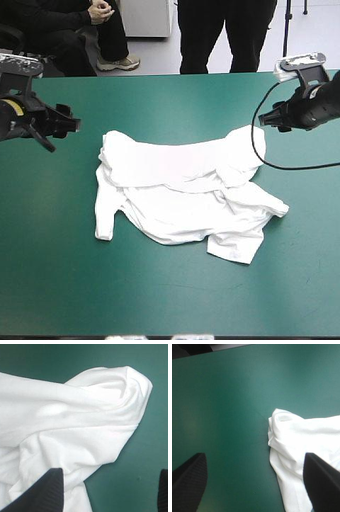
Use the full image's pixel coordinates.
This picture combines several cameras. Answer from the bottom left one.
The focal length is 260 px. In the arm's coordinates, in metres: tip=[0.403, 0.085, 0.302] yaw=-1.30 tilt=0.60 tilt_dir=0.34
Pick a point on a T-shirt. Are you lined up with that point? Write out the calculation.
T-shirt: pixel (63, 426)
Going straight down, the gripper lands at: (114, 482)
Offset right in the picture ≈ -0.064 m
Offset up in the picture ≈ 0.065 m
Picture right, in the arm's axes = (cos(yaw), sin(yaw)) = (cos(-1.30), sin(-1.30)) = (0.267, -0.964)
Picture up, in the arm's axes = (-sin(yaw), cos(yaw)) = (0.964, 0.267)
Move = offset right × picture right + offset up × picture up = -0.064 × (0.267, -0.964) + 0.065 × (0.964, 0.267) = (0.046, 0.079) m
Target = tip + move = (0.403, 0.085) + (0.046, 0.079) = (0.449, 0.164) m
Distance to move = √(0.046² + 0.079²) = 0.091 m
Lined up (within 0.02 m)? 0.091 ≥ 0.02, so no
